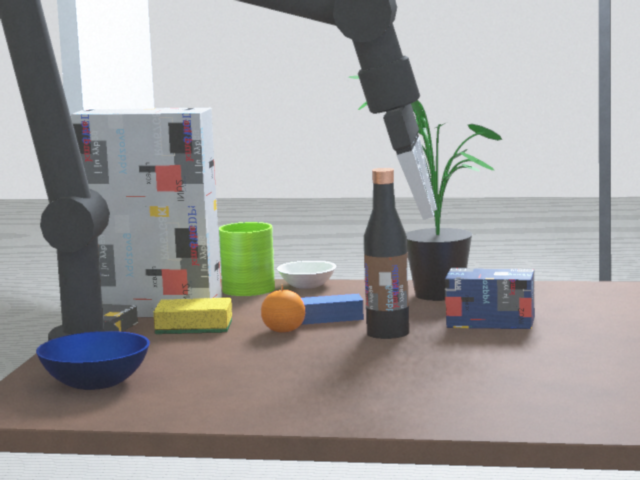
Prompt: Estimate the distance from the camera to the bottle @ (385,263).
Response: 2.15m

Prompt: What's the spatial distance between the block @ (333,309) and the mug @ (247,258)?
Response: 0.22m

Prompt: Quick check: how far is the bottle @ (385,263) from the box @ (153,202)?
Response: 0.37m

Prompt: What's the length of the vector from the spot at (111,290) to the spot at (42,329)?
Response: 2.66m

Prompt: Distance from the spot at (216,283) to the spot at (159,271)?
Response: 0.09m

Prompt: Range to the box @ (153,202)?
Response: 2.30m

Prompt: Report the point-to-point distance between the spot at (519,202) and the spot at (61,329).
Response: 4.70m

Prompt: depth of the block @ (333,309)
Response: 2.27m

